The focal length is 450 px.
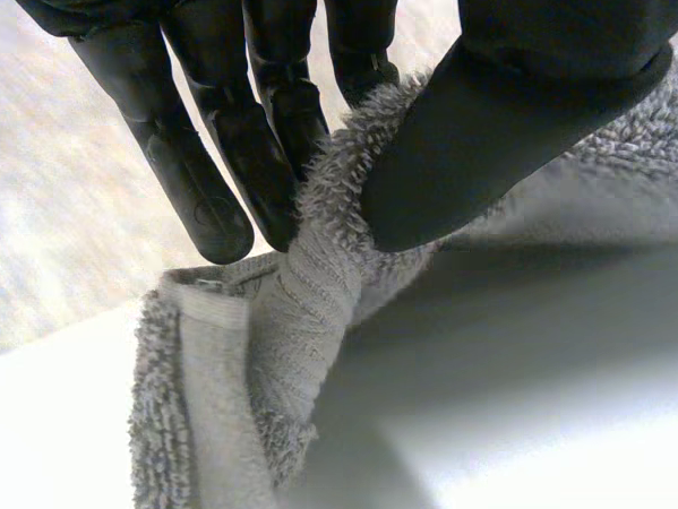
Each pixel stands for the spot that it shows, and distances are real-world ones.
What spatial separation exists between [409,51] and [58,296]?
0.604m

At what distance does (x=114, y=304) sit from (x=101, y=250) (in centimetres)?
7.6

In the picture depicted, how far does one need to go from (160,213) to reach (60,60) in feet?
0.701

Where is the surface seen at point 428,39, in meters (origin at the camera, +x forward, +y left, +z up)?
(0.674, -0.136, 0.329)

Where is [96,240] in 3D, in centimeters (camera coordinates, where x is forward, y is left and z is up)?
(58.5, 31.9, 1.9)

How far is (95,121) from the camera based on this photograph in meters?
0.562

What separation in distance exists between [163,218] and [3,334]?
24.7 cm

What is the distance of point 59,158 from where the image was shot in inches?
21.92

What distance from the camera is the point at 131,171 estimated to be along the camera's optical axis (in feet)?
1.914

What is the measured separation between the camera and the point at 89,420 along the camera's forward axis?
15.05 inches

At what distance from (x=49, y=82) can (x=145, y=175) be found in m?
0.151

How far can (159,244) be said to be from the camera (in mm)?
610

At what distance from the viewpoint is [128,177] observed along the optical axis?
1.916 feet

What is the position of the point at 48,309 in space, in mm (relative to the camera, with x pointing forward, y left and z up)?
(582, 381, -72)

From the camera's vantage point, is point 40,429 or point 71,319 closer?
point 40,429

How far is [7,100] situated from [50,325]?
284 mm

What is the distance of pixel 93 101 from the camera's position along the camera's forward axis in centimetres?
55.7

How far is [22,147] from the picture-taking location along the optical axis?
543 mm

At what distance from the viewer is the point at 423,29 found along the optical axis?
670mm
